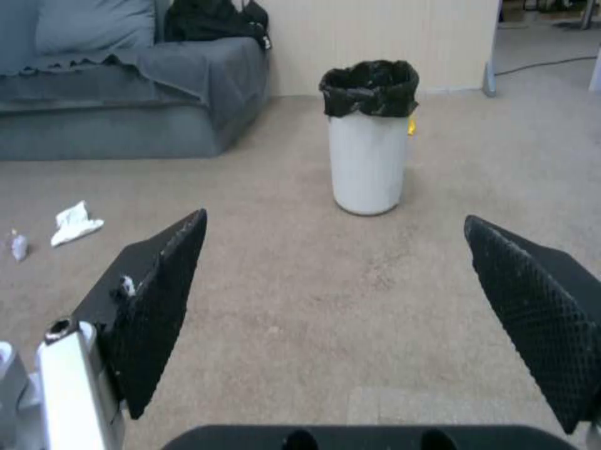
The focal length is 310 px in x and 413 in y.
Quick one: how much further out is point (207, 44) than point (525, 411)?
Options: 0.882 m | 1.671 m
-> 0.882 m
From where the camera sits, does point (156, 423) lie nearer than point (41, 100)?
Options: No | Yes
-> Yes
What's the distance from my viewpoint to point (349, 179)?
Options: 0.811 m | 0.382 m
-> 0.811 m
